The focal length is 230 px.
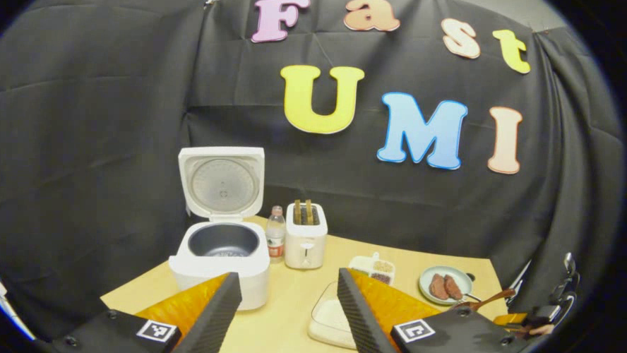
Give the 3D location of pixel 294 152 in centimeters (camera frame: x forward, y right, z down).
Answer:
(101.8, -8.5, -12.3)

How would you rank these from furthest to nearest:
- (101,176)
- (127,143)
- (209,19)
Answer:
(209,19) > (127,143) > (101,176)

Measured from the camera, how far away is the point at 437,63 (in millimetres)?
693

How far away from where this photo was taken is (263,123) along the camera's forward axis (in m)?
1.019

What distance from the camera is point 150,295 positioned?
0.457 m

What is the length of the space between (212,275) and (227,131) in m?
0.865

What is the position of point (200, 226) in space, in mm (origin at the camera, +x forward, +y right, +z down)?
(670, -375, 194)

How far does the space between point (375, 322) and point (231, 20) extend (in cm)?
147.1

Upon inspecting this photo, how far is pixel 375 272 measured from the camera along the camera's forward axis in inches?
27.89

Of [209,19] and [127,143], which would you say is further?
[209,19]

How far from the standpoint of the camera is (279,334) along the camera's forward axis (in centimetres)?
43.7

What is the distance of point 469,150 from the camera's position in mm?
729

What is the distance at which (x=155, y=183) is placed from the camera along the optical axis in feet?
3.062

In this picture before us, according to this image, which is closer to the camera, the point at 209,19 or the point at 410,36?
the point at 410,36

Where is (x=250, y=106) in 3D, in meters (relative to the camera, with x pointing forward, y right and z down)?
(1.016, -0.303, -0.387)

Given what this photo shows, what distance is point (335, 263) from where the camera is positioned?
78.2 centimetres

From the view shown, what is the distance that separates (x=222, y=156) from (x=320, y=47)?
71.1 centimetres

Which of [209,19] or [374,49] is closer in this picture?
[374,49]

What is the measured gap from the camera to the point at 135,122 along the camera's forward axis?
763 millimetres

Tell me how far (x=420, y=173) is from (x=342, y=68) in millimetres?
597

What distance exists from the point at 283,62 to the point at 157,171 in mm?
876

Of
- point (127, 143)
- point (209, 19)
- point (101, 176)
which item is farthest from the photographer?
point (209, 19)

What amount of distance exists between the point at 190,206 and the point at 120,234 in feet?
1.714
